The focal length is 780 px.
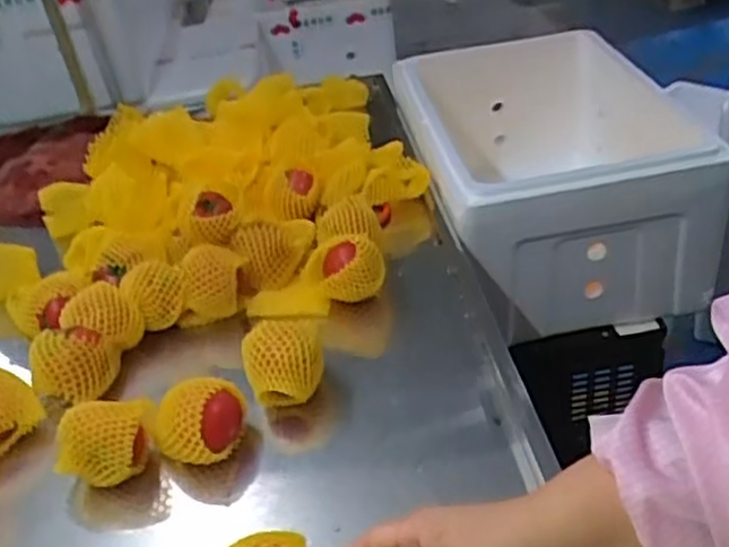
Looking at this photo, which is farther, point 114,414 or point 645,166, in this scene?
point 645,166

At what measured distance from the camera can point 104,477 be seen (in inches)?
27.55

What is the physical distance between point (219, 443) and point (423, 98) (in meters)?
0.619

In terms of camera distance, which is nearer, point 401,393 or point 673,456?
point 673,456

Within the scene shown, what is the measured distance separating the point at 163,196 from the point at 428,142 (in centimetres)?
35.3

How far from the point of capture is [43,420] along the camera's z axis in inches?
30.14

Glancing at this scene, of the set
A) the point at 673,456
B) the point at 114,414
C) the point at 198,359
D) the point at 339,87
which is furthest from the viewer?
the point at 339,87

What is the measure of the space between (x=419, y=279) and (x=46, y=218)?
0.511m

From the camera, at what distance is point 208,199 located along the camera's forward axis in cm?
87.2

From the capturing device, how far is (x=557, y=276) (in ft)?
3.260

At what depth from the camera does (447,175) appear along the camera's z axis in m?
0.975

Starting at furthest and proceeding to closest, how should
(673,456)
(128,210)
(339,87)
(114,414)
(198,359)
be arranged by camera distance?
(339,87), (128,210), (198,359), (114,414), (673,456)

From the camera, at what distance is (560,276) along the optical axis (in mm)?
994

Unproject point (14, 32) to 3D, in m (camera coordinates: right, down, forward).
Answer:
(-0.612, -0.422, 1.377)

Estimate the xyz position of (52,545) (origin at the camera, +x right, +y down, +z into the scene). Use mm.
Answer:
(-263, 230, 663)

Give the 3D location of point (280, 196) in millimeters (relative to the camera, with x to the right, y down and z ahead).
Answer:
(-105, -98, 984)

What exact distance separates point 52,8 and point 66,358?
2.257ft

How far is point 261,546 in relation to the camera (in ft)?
1.903

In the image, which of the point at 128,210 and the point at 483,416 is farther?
the point at 128,210

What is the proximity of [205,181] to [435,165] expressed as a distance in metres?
0.313

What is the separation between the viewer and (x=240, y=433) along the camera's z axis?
0.737 m

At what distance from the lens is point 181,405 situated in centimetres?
70.4

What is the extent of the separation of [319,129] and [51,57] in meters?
0.672
